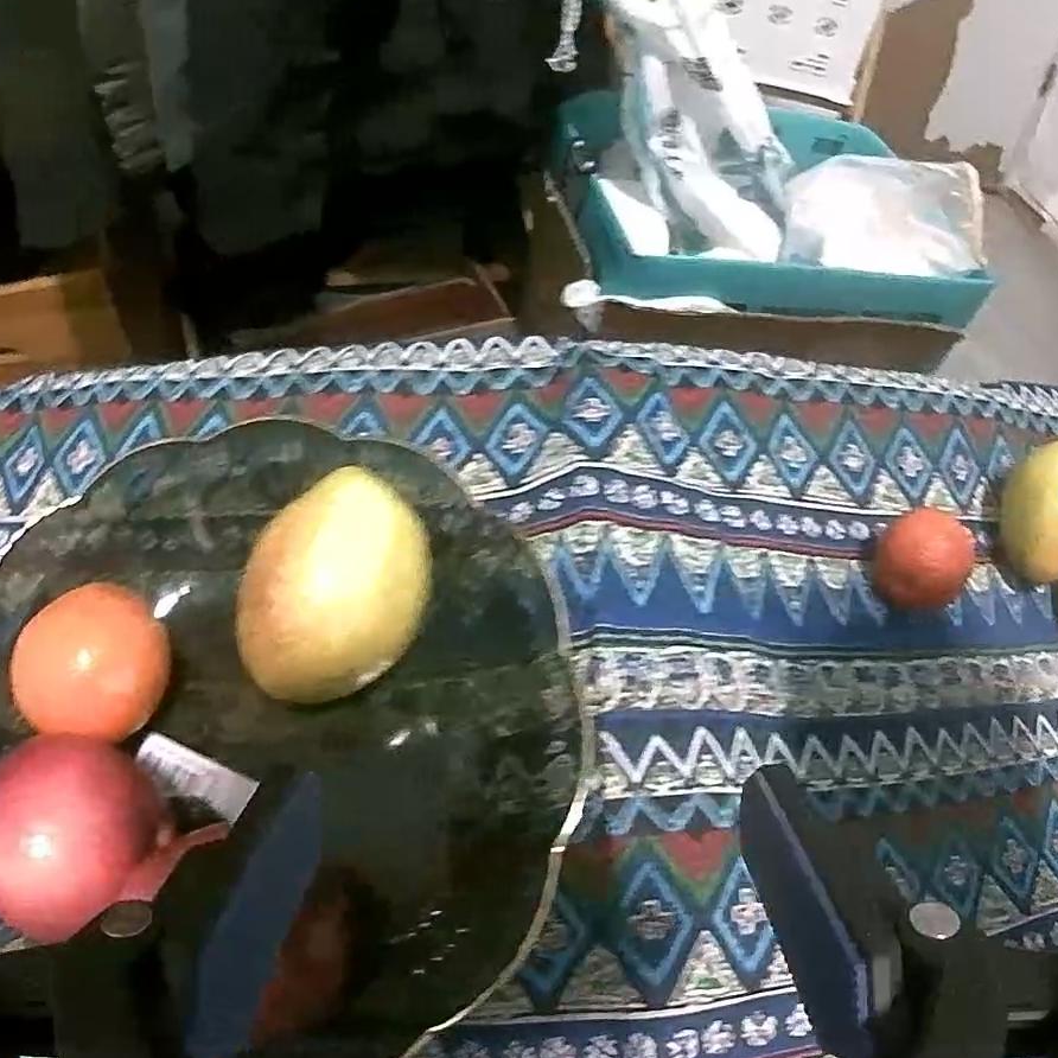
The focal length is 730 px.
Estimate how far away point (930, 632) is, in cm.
30.2
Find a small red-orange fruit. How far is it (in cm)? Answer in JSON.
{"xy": [924, 556], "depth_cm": 27.7}
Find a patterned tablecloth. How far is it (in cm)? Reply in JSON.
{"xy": [651, 708], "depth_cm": 24.7}
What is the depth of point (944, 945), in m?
0.063
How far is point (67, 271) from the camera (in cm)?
60.2
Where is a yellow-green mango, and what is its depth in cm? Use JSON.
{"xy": [333, 584], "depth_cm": 22.1}
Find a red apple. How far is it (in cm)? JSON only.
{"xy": [67, 841], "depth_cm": 16.7}
